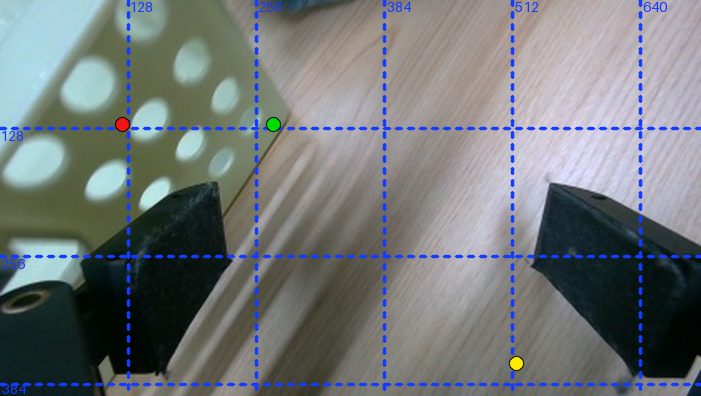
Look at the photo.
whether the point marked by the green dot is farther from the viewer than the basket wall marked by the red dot yes
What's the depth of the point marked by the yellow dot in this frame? Estimated at 10.2 centimetres.
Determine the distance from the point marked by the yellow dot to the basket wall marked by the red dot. That's roughly 11.5 centimetres.
